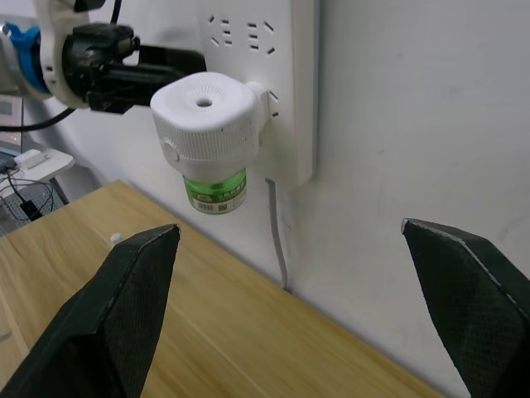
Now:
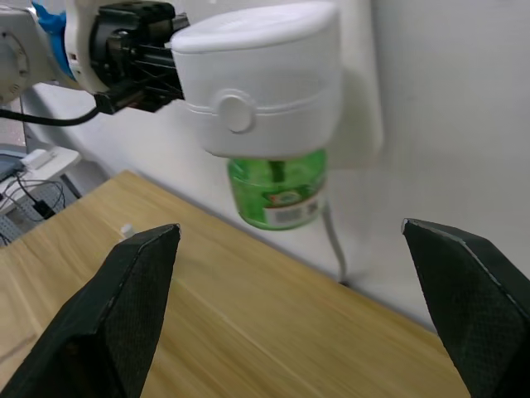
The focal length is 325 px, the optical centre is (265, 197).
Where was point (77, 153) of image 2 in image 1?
[71, 158]
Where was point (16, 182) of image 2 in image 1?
[6, 179]
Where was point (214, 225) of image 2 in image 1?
[199, 242]
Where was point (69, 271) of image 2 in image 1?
[51, 273]
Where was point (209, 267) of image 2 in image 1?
[189, 281]
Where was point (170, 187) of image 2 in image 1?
[159, 201]
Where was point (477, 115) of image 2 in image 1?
[429, 169]
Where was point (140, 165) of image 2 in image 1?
[133, 176]
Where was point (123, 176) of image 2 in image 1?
[115, 185]
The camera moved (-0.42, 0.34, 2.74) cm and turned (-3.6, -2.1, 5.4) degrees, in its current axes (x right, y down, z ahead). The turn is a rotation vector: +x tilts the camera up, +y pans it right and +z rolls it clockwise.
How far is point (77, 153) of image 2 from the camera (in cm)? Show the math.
Match in image 1: (71, 158)
Lens distortion: small
Corrected for the turn = (71, 158) rotated by (3.6, 2.1, -5.4) degrees = (82, 156)
Disparity in x = 82 - 77 = 5 px, too small to triangulate
Depth ≈ 87.0 cm
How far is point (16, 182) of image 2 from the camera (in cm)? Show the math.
Match in image 1: (6, 179)
Lens distortion: too large to triangulate
Depth ≈ 82.4 cm
